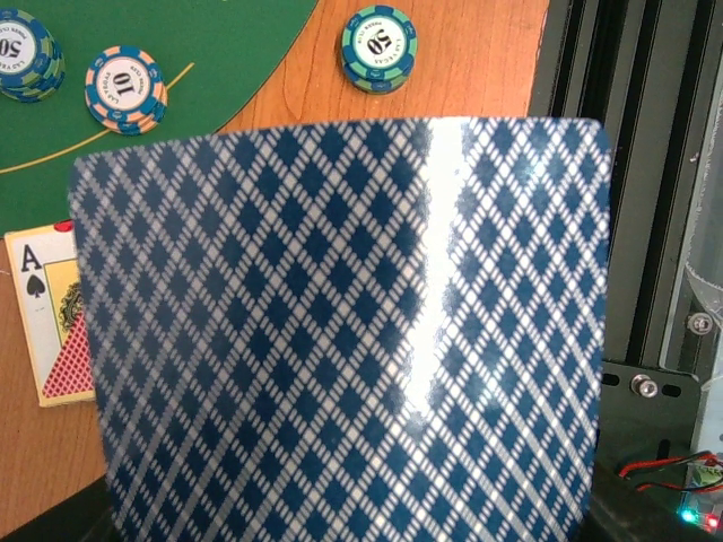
Input: which way does the blue lattice-backed playing card @ [345, 316] move in the image to get to the blue-and-green striped poker chip @ [377, 57], up or down?
Output: Up.
Input: in terms of distance from the camera, is the blue-and-green striped poker chip @ [377, 57] farther or closer than the blue lattice-backed playing card @ [345, 316]?
Output: Farther.
